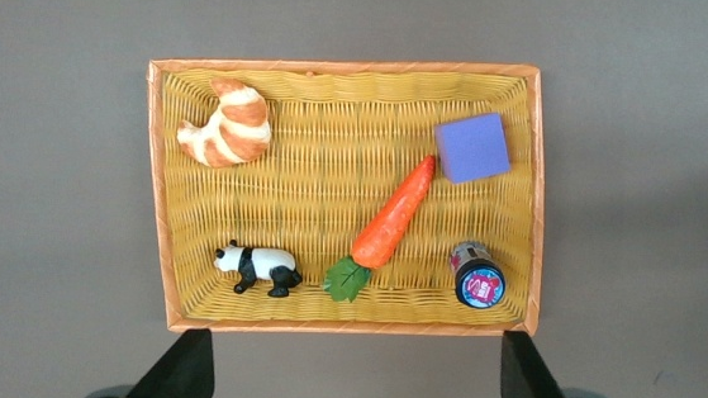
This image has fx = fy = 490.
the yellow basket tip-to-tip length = 40 cm
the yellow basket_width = 28 cm
